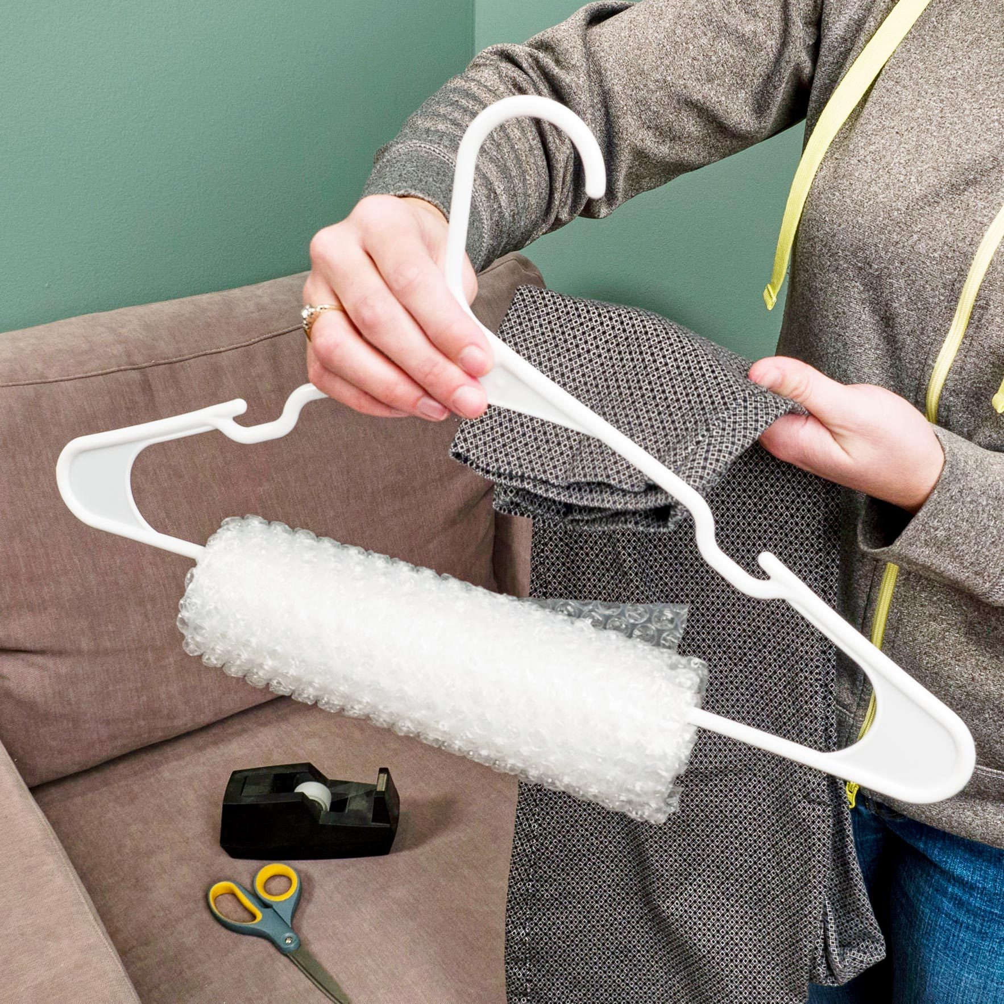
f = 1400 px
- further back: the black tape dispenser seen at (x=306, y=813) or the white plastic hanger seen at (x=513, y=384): the black tape dispenser
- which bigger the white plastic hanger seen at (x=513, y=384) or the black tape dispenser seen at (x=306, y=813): the white plastic hanger
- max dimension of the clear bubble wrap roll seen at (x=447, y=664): 24.2 cm
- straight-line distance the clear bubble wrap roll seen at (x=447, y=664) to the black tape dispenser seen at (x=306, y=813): 46.3 cm
